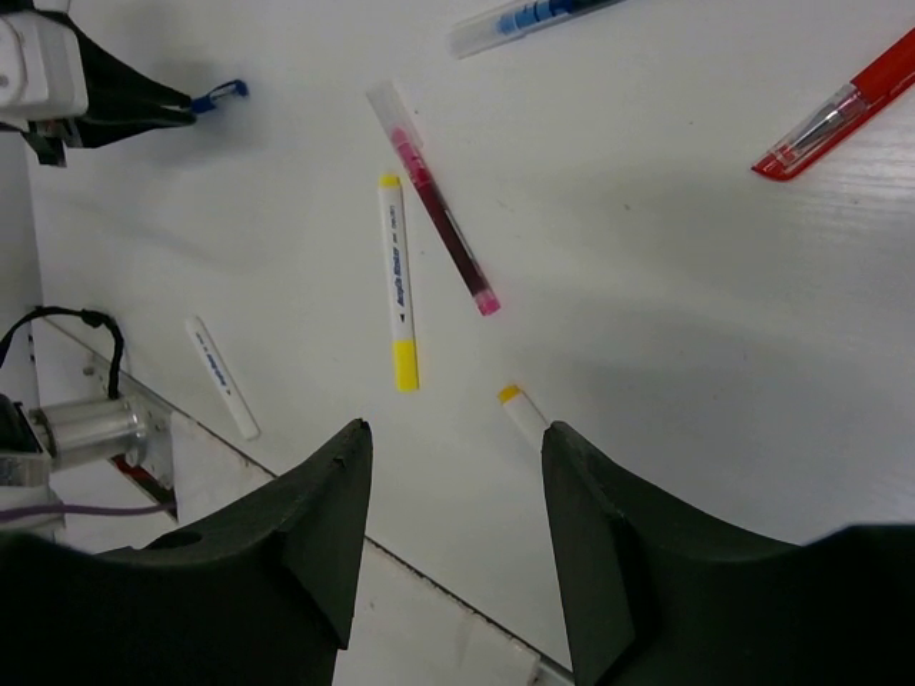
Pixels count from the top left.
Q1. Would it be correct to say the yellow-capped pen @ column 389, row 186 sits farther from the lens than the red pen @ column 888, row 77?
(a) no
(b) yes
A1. (b)

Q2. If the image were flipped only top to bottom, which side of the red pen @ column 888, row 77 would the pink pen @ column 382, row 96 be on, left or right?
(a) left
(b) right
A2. (a)

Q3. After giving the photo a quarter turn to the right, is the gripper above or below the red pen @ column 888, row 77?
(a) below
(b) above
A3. (b)

